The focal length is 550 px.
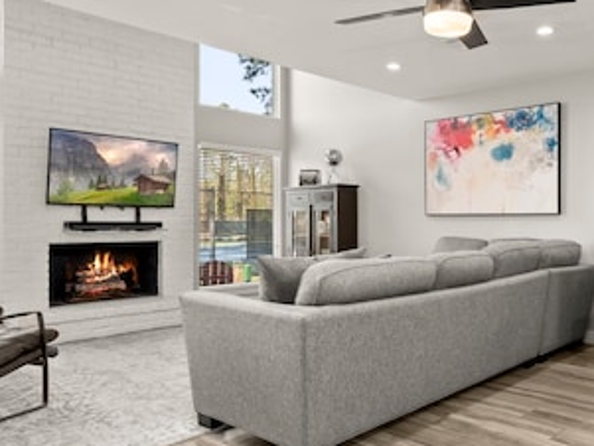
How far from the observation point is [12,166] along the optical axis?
5.45m

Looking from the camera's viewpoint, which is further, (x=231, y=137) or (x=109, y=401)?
(x=231, y=137)

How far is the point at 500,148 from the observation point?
17.1ft

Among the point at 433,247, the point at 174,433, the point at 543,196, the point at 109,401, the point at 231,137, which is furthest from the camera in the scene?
the point at 231,137

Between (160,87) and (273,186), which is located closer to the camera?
(160,87)

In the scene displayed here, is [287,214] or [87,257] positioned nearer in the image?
[87,257]

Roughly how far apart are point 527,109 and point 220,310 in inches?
146

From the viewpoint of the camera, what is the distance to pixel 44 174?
18.4 feet

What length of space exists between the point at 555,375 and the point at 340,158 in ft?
13.2

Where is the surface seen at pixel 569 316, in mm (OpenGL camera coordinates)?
(2198, -758, -4050)

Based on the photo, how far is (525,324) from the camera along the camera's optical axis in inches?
140

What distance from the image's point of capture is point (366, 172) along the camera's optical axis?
21.9 feet

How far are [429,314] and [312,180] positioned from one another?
14.6ft

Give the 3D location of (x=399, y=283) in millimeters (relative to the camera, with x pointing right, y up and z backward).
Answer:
(538, -308, -2737)

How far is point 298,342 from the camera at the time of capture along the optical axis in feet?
7.64

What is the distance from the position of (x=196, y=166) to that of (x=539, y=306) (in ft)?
13.9

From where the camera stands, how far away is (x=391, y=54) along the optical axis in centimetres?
451

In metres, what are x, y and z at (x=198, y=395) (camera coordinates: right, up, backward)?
(-0.48, -0.90, -2.99)

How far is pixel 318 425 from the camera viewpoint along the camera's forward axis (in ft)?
7.84

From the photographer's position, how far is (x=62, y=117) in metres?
5.70

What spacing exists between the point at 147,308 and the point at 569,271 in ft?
13.9

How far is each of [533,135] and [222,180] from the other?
3796mm

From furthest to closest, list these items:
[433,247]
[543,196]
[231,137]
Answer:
[231,137], [433,247], [543,196]
